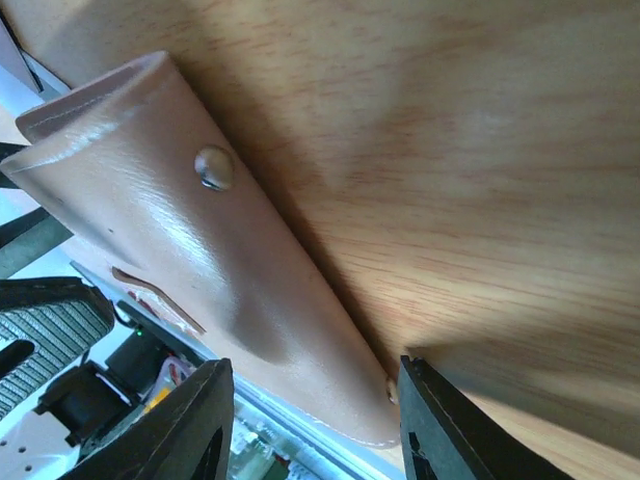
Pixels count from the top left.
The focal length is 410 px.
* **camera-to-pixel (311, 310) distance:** 8.1 centimeters
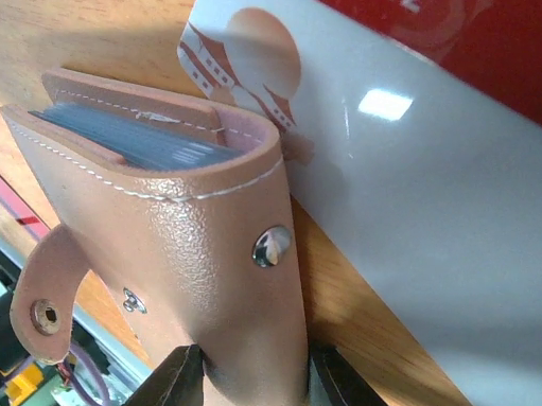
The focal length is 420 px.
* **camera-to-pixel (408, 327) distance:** 7.0 centimeters
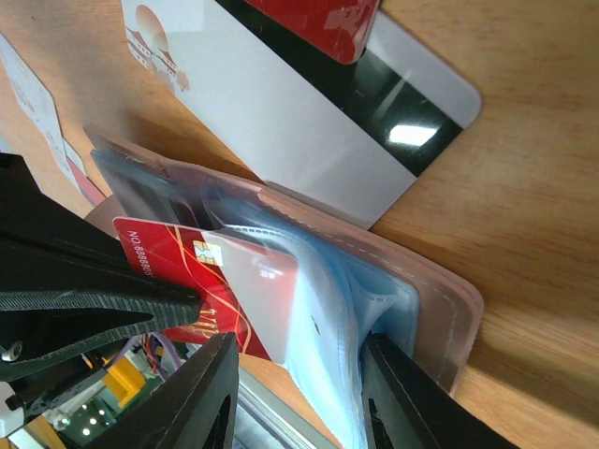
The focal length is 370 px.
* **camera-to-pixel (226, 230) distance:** 10.6 centimeters
